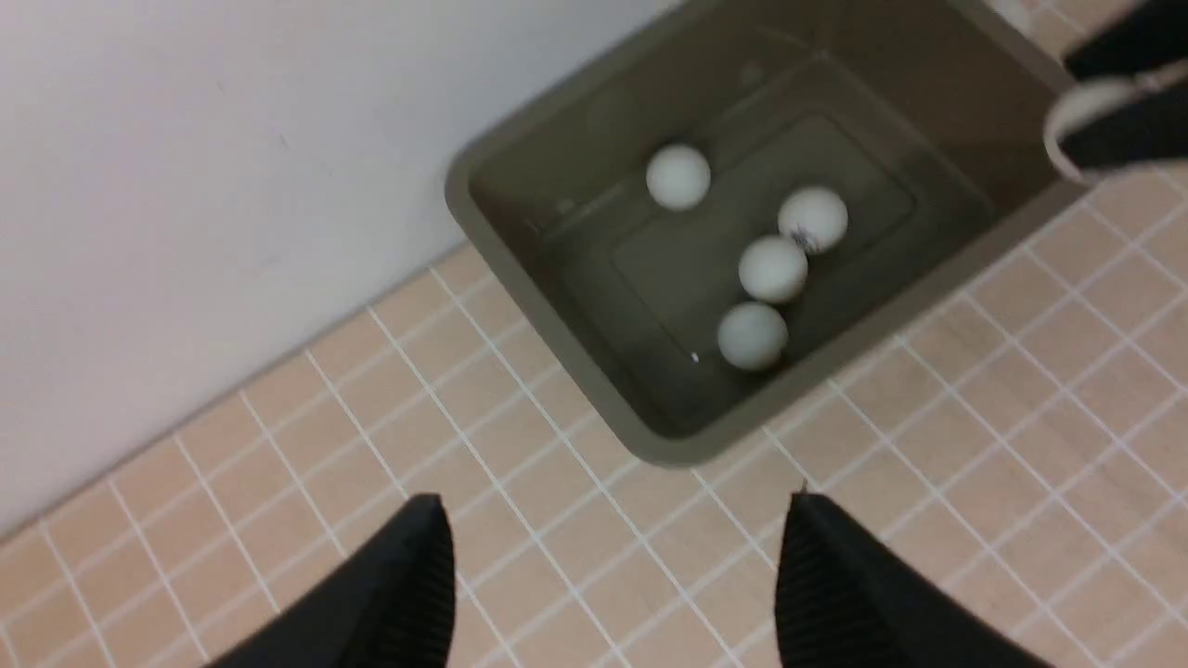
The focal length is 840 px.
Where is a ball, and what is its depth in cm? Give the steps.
Pixel: (678, 168)
Edge pixels: (678, 145), (678, 211)
Span in the image = 211 - 145 = 66 px
True span ≈ 4.0 cm
Depth = focal length · true span / span in the image = 840 · 4.0 / 66 = 50.9 cm
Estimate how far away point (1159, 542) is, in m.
0.440
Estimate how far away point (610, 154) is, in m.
0.526
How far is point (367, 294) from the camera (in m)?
0.547
